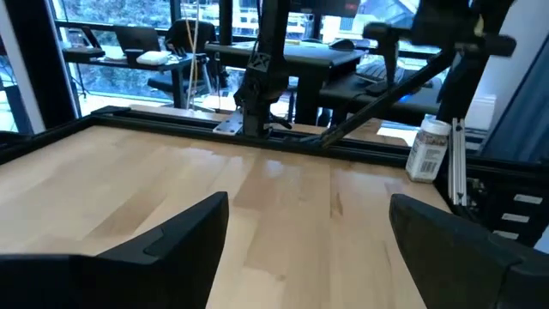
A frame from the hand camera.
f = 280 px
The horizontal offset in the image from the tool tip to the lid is 252 millimetres to the right.
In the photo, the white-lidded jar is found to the right of the gripper.
